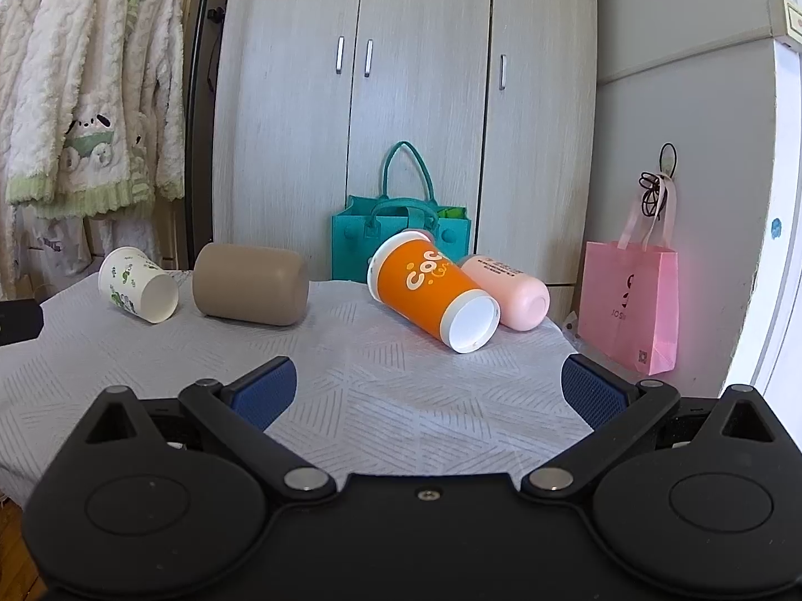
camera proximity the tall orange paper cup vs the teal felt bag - the tall orange paper cup
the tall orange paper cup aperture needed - 2.7 inches
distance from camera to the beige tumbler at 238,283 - 14.0 inches
